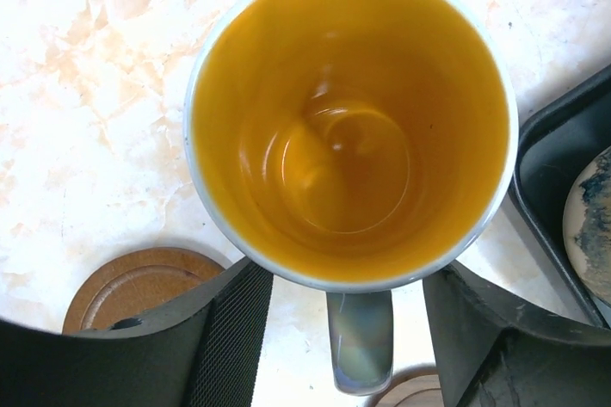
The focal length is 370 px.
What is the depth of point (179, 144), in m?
0.223
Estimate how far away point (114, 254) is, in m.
0.221
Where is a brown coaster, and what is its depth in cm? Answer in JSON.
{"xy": [149, 275], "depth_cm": 21.2}
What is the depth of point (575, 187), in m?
0.193
